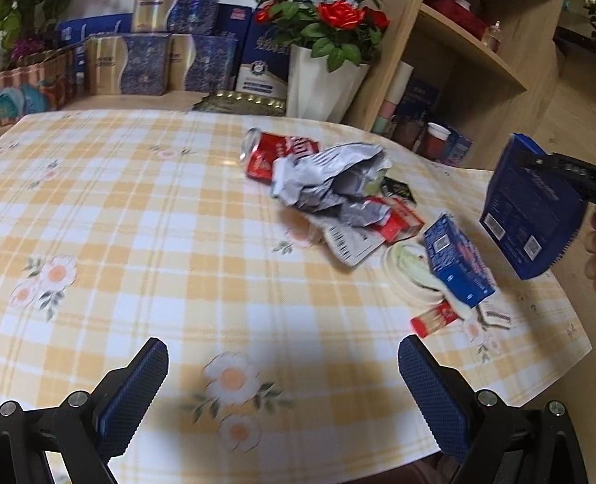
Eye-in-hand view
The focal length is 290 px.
Q: Depth reading at the point at (470,324)? (in cm) Answer in JSON.
A: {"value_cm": 28.6}
Q: What depth would a depth sensor at the camera report for the point at (232,253)? (in cm) Answer in JSON.
A: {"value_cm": 26.1}
Q: What distance is the point at (365,475) from the camera at? (in cm) Answer in JSON.
A: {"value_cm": 14.6}
Q: Using depth, how far is the point at (365,475) from the point at (251,239)? (in cm) Answer in JSON.
A: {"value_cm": 23.1}
Q: Is it the point at (251,239) or the point at (171,436) that's farther from the camera? Answer in JSON.
A: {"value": "point at (251,239)"}
Q: What's the range from the camera to the point at (255,479)? (in cm) Answer in JSON.
A: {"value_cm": 13.0}
